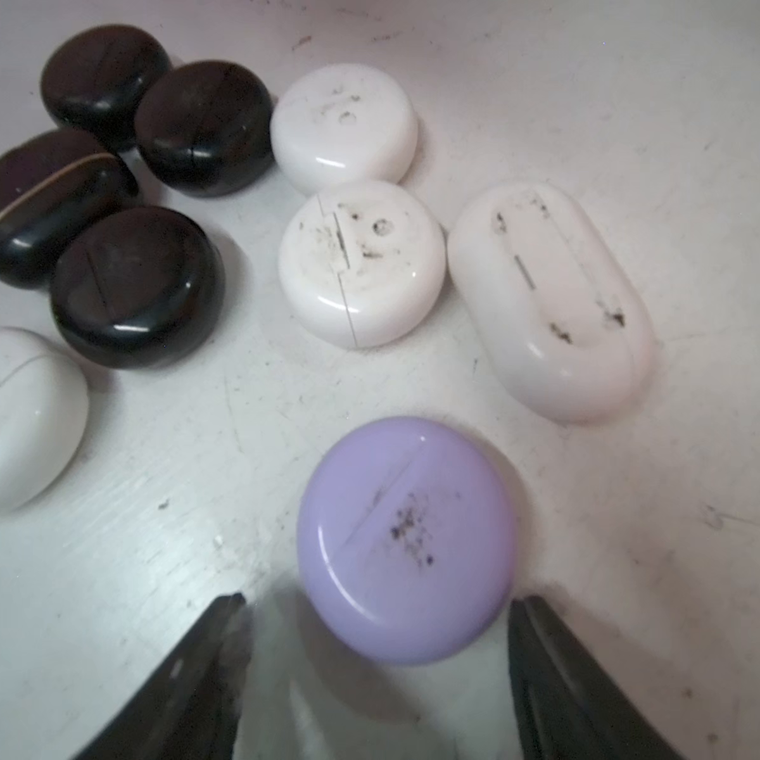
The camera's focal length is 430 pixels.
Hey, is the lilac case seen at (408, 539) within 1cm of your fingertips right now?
no

